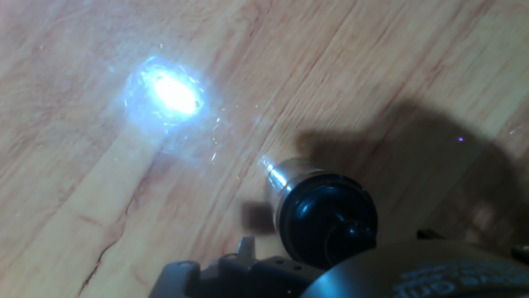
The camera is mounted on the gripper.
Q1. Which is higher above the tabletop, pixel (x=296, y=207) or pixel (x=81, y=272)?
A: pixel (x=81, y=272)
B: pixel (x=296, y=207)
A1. B: pixel (x=296, y=207)

